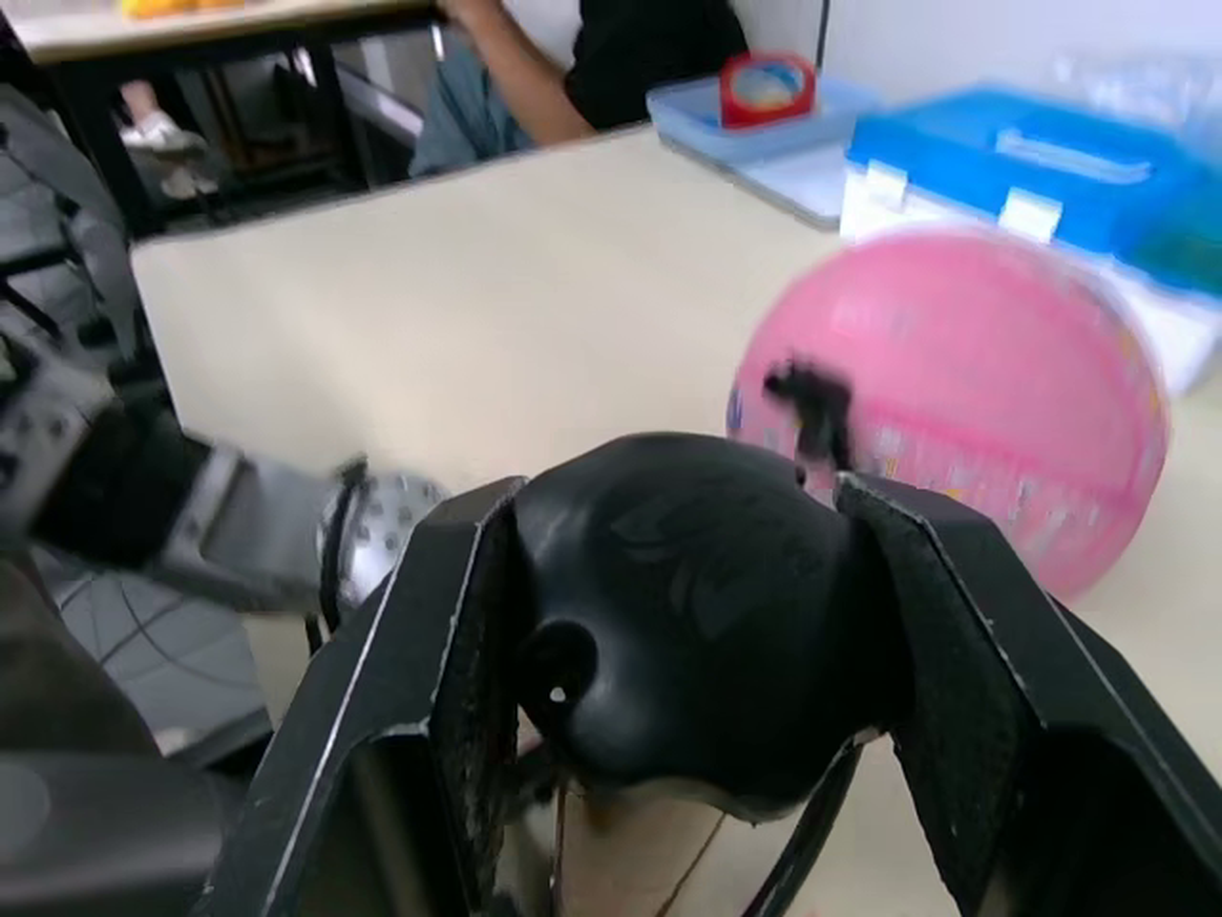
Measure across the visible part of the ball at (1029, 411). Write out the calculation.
True size ≈ 15.7 cm
Endpoints: (788, 293), (1160, 475)
Size in pixels = √((1160 - 788)² + (475 - 293)²) = 414 px
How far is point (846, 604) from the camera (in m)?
0.077
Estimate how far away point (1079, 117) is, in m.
0.594
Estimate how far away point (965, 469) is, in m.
0.257
